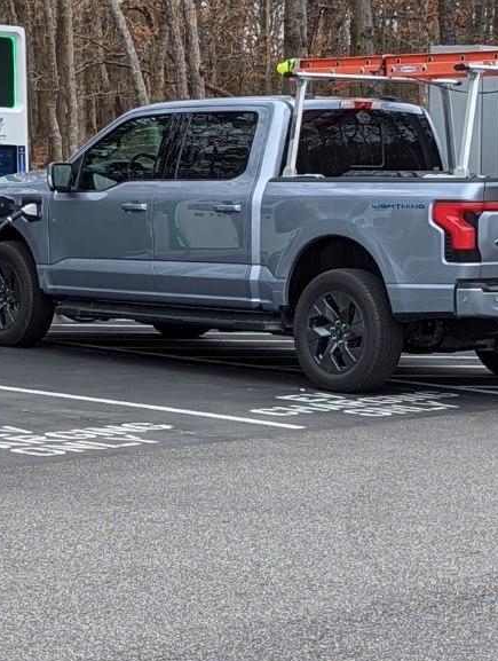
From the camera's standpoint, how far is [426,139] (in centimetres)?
1448

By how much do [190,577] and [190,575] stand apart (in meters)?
0.04

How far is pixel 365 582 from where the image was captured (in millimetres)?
7449

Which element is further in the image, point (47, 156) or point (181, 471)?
point (47, 156)

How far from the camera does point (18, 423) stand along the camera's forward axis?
11.6 m

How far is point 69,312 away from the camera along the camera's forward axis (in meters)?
15.2

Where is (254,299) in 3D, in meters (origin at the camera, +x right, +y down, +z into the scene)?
(0.04, -0.23, 13.69)

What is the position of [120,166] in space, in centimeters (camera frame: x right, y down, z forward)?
(-102, -130, 1481)

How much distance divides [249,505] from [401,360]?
6.53 meters

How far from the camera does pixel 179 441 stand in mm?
10945

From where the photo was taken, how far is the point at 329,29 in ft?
154

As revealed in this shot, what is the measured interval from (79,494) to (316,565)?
1.90 meters

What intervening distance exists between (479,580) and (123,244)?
7.52 m

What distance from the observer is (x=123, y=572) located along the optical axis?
760cm

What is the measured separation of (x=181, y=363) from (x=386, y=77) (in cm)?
281

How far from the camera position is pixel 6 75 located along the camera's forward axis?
17940mm

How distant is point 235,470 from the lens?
9.99 meters

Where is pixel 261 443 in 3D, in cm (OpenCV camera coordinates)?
(7, 66, 1090)

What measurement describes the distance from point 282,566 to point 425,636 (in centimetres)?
121
